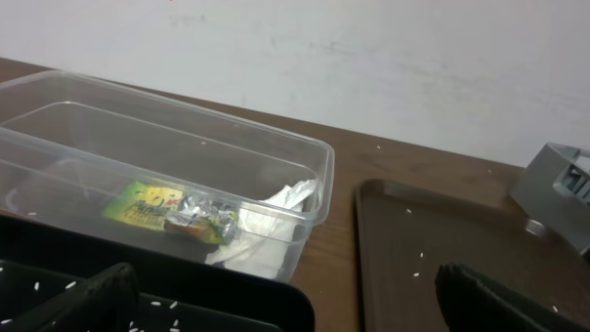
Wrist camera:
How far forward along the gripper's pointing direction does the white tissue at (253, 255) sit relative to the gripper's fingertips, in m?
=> Roughly 0.141 m.
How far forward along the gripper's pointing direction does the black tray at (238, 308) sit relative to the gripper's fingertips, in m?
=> Roughly 0.109 m.
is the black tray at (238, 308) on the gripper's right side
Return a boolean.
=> False
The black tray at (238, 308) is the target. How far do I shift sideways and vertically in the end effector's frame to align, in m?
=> 0.041 m left; 0.143 m down.
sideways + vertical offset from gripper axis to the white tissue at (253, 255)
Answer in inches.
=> 1.2 in left; 4.6 in down.
